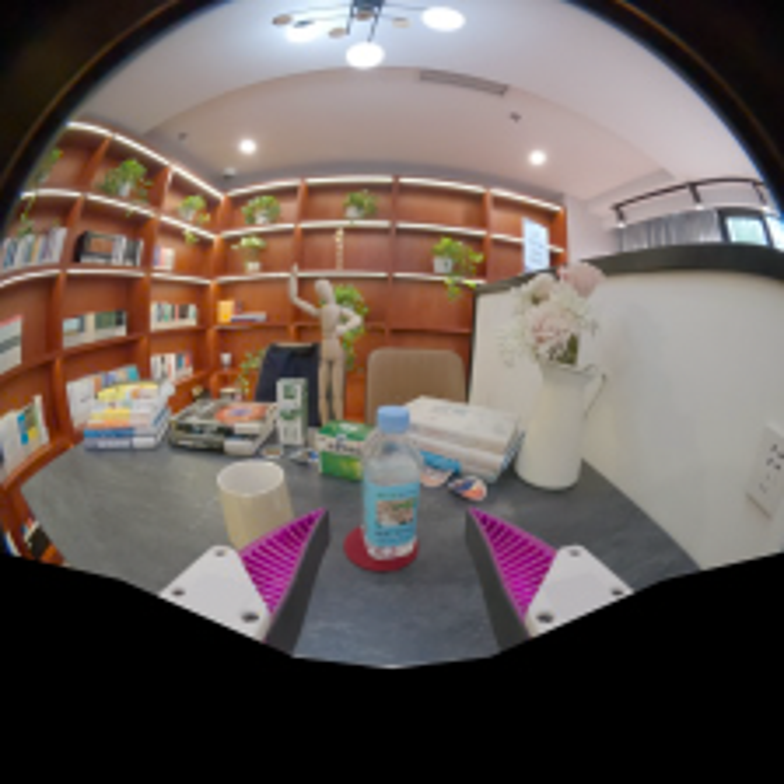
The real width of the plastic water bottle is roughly 4.9 cm.
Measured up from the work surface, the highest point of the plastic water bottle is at 17.0 cm.
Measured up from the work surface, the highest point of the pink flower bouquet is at 36.0 cm.
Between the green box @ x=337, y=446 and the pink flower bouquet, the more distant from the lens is the green box.
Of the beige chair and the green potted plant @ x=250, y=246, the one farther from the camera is the green potted plant.
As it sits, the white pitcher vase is 19.4 cm tall.
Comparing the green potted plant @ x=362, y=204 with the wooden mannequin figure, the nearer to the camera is the wooden mannequin figure.
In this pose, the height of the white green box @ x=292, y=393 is 12.6 cm.
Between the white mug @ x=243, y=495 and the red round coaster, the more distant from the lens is the red round coaster.
